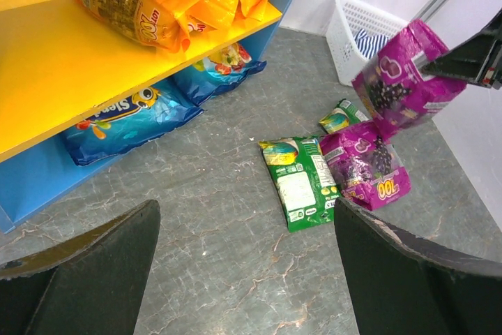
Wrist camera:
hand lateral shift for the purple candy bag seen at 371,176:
Right: 217 mm
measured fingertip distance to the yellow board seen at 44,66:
274 mm
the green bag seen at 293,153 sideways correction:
Right: 79 mm
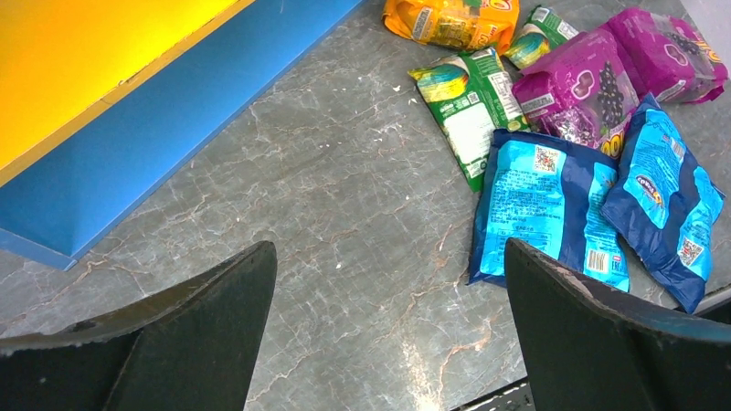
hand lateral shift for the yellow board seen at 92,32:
Left: 195 mm
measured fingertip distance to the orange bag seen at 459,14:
413 mm
